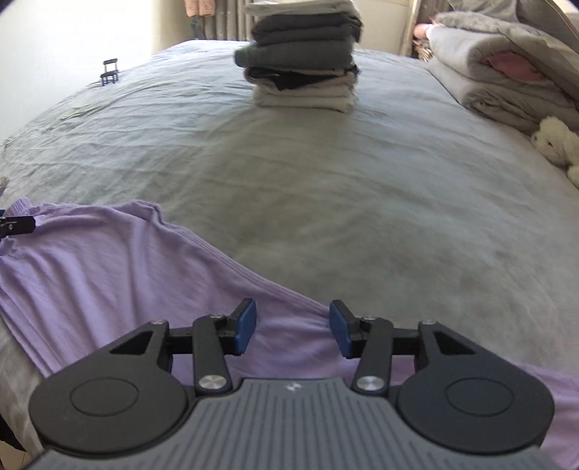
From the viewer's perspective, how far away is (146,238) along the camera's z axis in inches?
7.64

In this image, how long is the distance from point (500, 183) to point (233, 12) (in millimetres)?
2592

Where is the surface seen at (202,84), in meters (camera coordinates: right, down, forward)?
(-0.215, -0.380, 0.550)

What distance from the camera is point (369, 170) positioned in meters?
0.28

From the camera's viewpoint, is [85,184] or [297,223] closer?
[297,223]

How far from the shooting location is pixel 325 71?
37.5 centimetres

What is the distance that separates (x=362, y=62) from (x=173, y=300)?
98.8 centimetres

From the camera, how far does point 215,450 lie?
0.04 meters

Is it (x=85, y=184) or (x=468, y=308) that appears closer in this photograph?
(x=468, y=308)

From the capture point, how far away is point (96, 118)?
452 mm

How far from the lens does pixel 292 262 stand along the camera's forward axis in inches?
7.61

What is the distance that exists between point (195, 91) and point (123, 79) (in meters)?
0.60

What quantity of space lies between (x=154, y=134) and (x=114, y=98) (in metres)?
0.42

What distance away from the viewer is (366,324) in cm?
9.4

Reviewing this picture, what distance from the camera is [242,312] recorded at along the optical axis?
4.33 inches

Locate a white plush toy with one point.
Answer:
[557, 145]

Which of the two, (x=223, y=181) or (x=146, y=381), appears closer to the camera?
(x=146, y=381)

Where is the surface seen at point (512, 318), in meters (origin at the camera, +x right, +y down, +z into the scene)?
(0.176, 0.062, 0.153)
